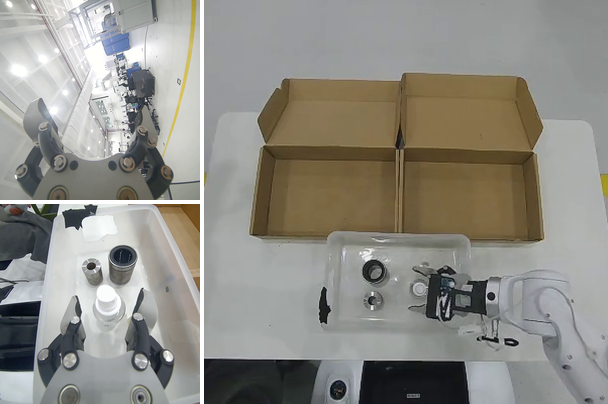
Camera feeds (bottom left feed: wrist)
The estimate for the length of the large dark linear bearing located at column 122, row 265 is 8cm.
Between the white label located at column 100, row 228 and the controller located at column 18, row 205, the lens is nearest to the white label.
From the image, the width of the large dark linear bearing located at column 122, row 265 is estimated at 5cm.
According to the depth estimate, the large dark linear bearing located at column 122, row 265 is 16cm from the camera.
